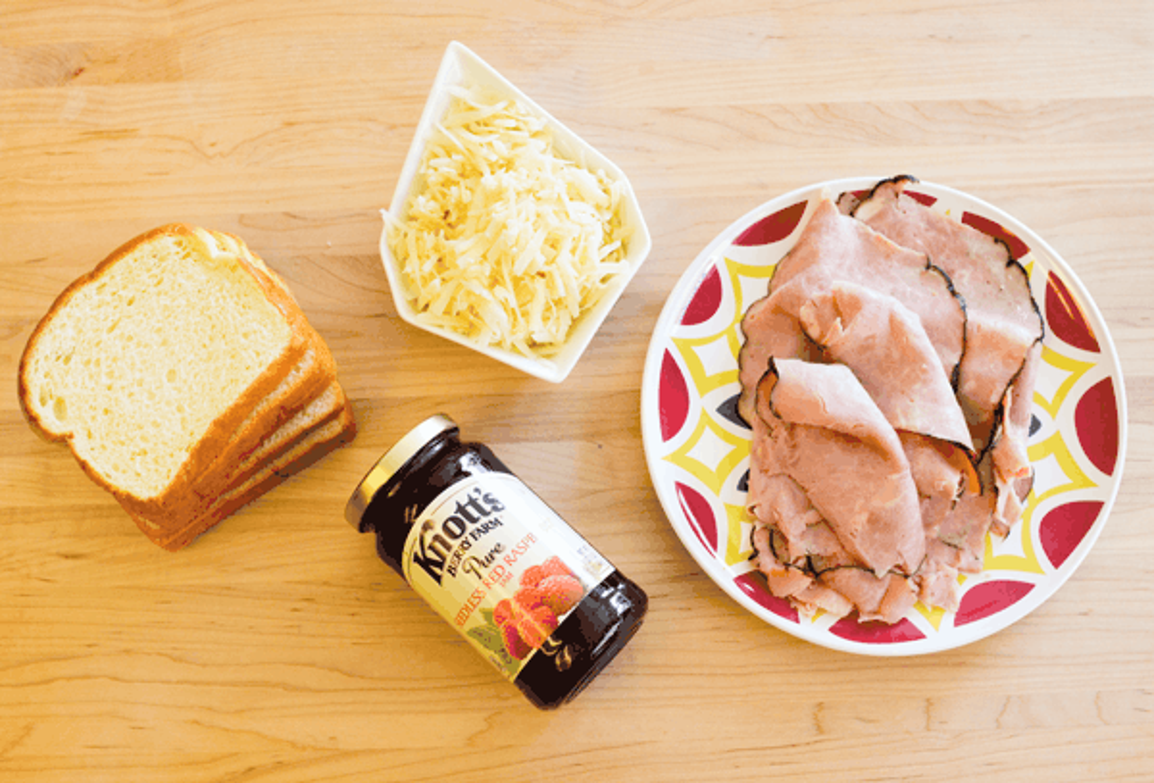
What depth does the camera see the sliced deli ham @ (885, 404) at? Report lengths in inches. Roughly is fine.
About 16 in.

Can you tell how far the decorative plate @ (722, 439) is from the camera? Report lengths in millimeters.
About 425 mm.

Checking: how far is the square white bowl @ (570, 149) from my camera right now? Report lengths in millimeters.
About 420 mm.

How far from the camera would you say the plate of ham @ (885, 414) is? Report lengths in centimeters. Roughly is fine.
About 40 cm.

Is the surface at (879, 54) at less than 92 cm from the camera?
Yes.

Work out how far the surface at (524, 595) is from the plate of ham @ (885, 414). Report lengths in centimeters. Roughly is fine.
About 17 cm.

